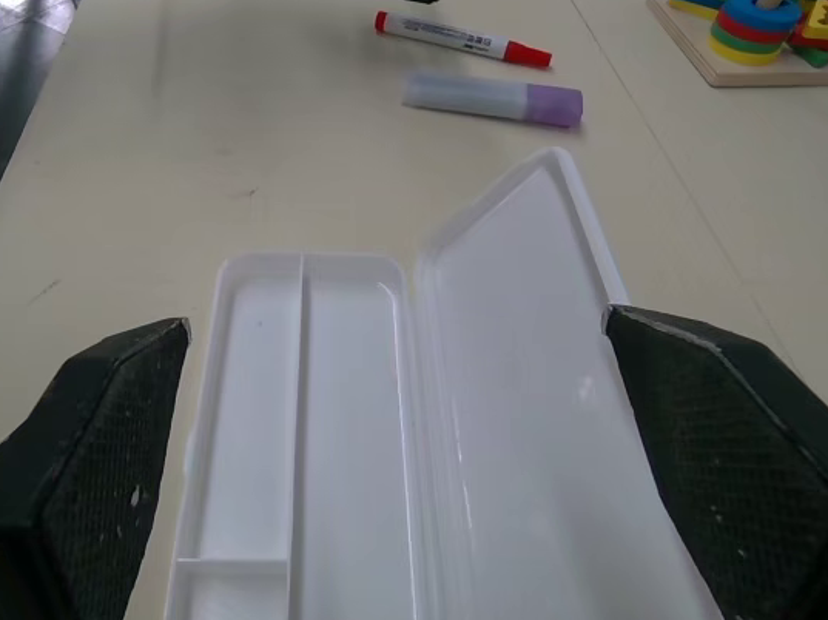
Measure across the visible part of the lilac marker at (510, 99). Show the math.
Real size ~ 11.2 cm
Opposite edges: (405, 86), (581, 109)
Size in the image = sqrt((581 - 405)**2 + (109 - 86)**2) = 177 px
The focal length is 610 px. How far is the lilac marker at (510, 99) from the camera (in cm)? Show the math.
Distance from the camera = focal length * real size / size in the image = 610 * 11.2 / 177 = 38.6 cm
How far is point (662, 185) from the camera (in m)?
0.363
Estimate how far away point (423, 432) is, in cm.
24.3
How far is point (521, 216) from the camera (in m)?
0.237
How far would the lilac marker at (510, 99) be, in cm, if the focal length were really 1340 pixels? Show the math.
Distance from the camera = focal length * real size / size in the image = 1340 * 11.2 / 177 = 84.8 cm
